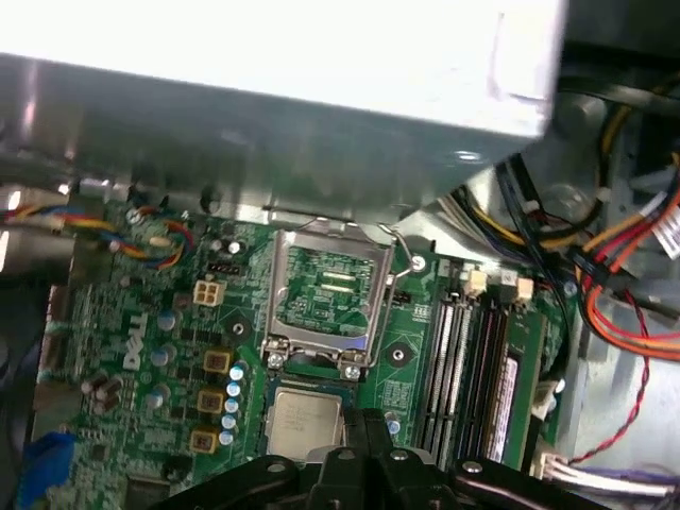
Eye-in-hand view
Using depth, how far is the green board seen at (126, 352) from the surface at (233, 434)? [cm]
about 6.3 cm
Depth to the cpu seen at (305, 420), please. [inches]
about 7.5 in
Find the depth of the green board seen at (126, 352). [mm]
about 195 mm
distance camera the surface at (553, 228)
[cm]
about 19.8 cm
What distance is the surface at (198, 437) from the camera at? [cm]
about 18.9 cm
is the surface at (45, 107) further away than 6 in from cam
no
